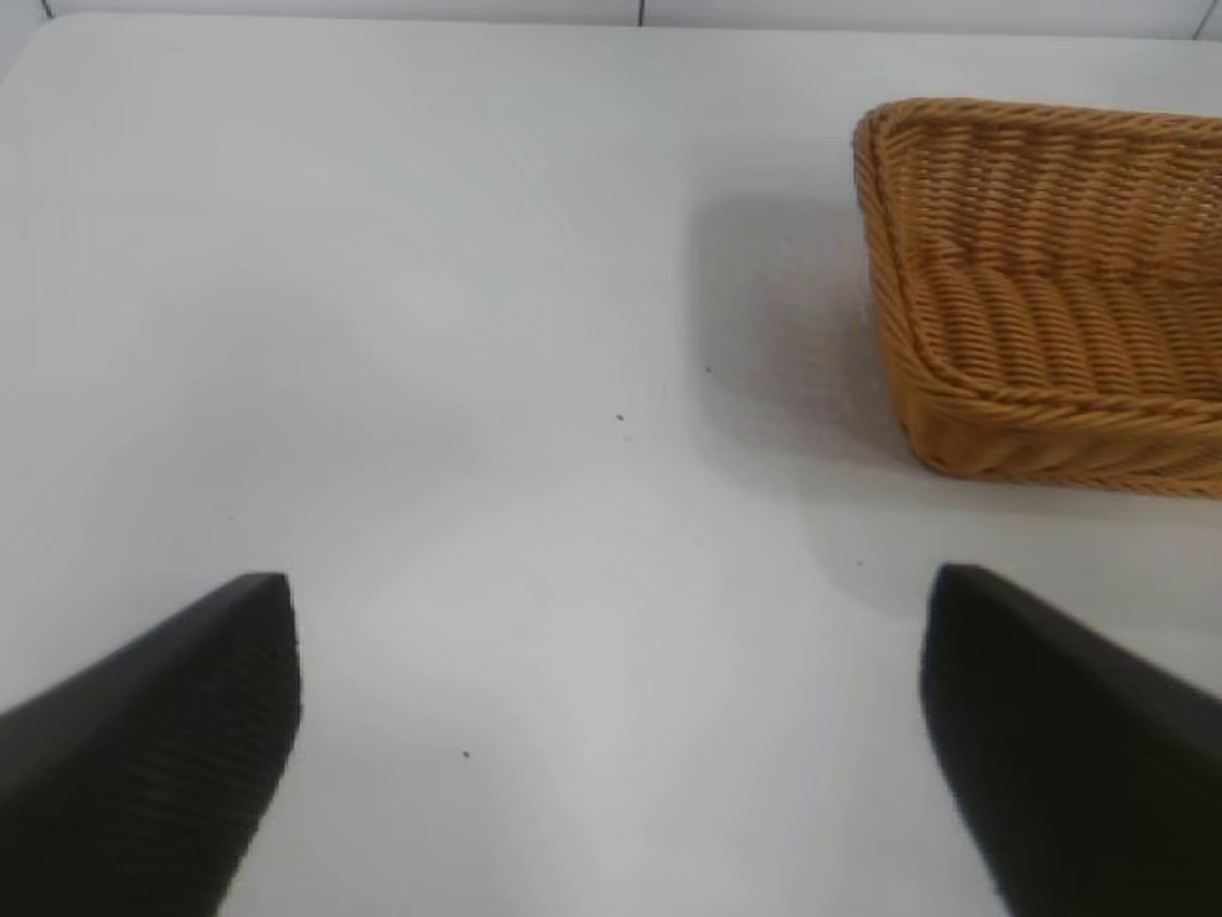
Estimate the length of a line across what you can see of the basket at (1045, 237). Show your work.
Actual size ~ 17.8 cm
Opposite edges: (1037, 106), (1037, 480)
Size in the image = 480 - 106 = 374 px
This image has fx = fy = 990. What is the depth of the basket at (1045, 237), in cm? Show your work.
Distance = focal length * actual size / size in the image = 990 * 17.8 / 374 = 47.1 cm
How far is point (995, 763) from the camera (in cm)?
10.6
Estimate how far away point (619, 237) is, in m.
0.533
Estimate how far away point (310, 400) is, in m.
0.454
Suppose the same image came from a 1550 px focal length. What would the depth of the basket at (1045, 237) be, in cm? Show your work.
Distance = focal length * actual size / size in the image = 1550 * 17.8 / 374 = 73.8 cm
